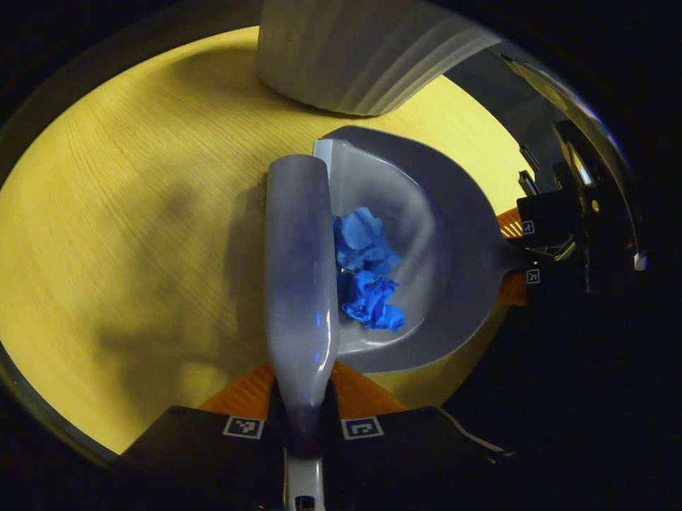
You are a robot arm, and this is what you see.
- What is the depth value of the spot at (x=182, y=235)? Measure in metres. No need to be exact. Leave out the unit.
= 0.14
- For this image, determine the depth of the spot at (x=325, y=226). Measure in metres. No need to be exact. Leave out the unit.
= 0.12
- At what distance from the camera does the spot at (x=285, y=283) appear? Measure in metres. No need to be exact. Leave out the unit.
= 0.11
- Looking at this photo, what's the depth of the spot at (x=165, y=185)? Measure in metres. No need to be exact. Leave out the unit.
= 0.13
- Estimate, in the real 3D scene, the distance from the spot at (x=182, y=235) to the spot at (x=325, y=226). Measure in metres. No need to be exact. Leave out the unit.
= 0.11
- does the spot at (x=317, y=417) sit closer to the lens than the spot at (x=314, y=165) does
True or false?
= true
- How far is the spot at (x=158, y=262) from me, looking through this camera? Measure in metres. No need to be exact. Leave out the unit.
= 0.13
